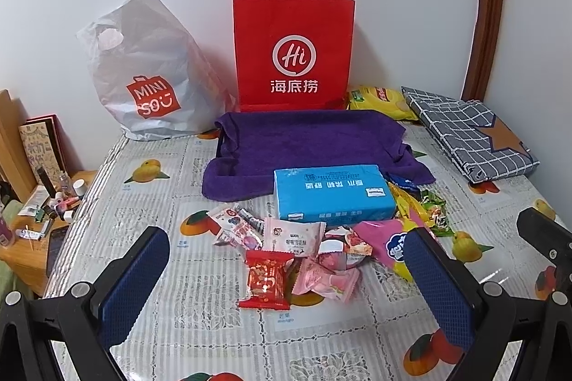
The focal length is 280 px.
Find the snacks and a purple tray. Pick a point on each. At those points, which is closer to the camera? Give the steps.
Snacks: at (315, 243), depth ~ 32.5 cm
Purple tray: at (310, 142), depth ~ 54.9 cm
Comparison: 32.5 < 54.9
Closer to the camera: snacks
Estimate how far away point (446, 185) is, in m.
0.449
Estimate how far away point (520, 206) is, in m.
0.391
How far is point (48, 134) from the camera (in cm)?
60.8
